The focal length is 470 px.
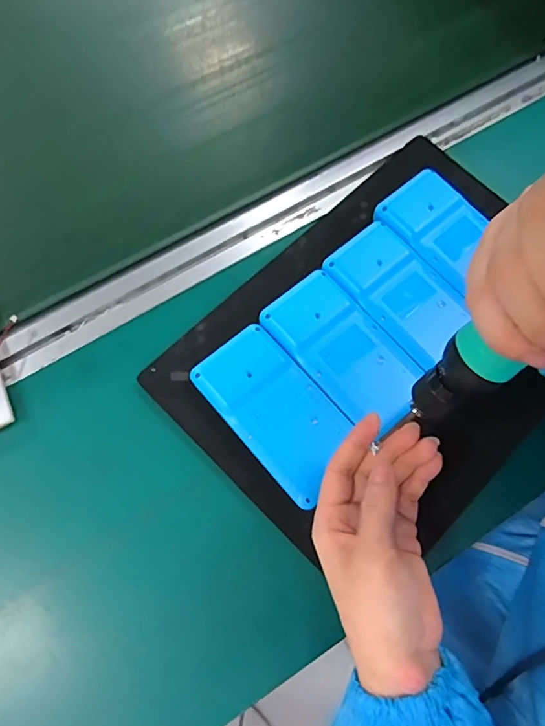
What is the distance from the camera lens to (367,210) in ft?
1.425

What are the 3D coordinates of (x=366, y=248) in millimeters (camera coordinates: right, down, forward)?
(78, -94, 402)

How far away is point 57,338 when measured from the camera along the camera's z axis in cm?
40.2

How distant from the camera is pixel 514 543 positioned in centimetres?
37.1

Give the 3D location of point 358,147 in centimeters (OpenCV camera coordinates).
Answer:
(8.6, -21.0, 48.8)

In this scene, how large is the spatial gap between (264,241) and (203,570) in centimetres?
28.8

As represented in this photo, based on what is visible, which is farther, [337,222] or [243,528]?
[337,222]

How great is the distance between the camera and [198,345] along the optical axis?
384 millimetres

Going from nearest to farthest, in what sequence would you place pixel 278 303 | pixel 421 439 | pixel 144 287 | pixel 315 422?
pixel 421 439 → pixel 315 422 → pixel 278 303 → pixel 144 287

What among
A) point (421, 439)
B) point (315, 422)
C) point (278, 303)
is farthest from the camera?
point (278, 303)

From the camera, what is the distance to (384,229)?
16.13 inches

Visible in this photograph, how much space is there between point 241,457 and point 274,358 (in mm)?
80

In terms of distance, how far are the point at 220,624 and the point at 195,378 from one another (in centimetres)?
18.8

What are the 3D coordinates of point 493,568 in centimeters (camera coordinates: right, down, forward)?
(18.4, 17.2, 37.3)

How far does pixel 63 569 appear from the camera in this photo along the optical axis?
0.345 m

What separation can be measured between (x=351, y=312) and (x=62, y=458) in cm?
26.1

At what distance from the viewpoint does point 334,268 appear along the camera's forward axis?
15.50 inches

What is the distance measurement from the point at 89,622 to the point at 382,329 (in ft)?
1.039

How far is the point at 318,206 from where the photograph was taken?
0.448m

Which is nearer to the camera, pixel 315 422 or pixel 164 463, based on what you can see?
pixel 315 422

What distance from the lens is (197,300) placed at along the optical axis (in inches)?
15.95
